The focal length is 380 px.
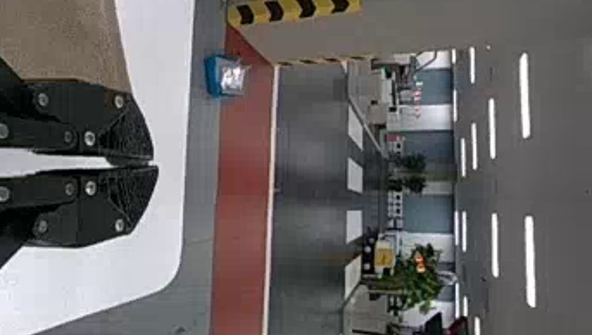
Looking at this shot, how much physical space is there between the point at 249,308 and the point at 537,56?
17.133 feet

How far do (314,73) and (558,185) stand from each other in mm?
3191

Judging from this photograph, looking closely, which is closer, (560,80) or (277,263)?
(277,263)

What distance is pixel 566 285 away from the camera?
4.280 meters

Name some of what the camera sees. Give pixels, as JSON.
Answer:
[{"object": "towel", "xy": [47, 25]}]

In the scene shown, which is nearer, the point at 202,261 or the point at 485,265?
the point at 202,261

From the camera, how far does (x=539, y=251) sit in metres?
5.181

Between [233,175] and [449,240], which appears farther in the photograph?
[449,240]

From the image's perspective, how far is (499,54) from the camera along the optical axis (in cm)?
760.1

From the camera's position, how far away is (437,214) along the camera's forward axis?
44.071 ft

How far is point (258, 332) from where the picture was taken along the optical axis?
9.172 ft

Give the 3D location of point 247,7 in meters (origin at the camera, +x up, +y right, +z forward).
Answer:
(0.953, -0.290, 2.203)

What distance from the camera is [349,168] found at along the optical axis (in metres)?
6.838

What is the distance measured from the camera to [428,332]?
6.009 meters

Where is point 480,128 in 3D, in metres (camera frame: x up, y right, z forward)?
(0.940, 4.451, 9.176)

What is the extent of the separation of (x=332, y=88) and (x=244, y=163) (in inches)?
124.12

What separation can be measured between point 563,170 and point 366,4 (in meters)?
3.669

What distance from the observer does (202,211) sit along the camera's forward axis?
6.604ft
